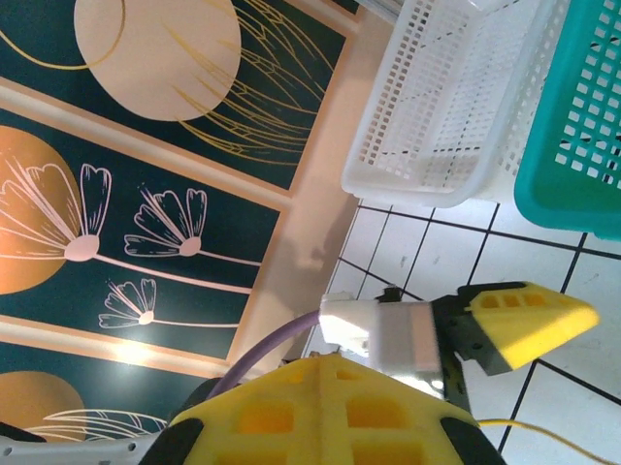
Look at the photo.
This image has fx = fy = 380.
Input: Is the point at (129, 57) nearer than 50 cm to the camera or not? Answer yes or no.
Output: no
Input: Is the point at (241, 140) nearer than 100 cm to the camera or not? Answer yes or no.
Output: yes
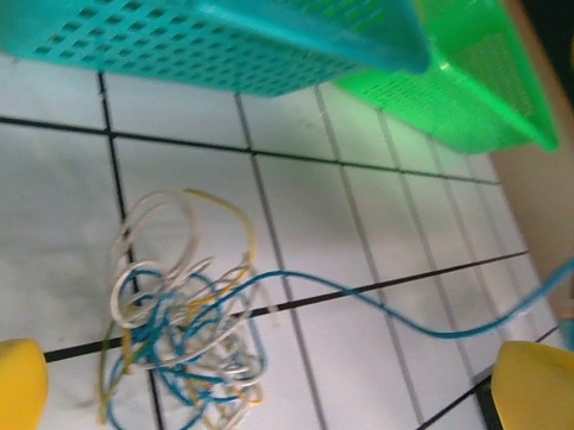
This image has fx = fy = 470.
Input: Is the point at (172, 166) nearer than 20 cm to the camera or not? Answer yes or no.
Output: no
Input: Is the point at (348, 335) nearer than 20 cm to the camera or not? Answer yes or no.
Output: no
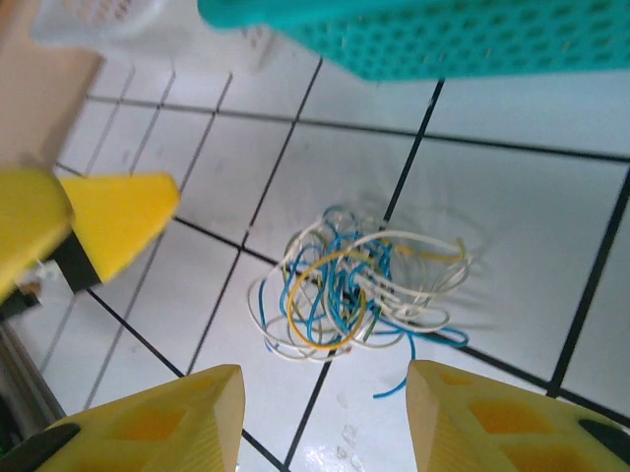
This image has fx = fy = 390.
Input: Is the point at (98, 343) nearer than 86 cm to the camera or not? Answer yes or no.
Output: yes
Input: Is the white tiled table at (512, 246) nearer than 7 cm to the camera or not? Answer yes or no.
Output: no
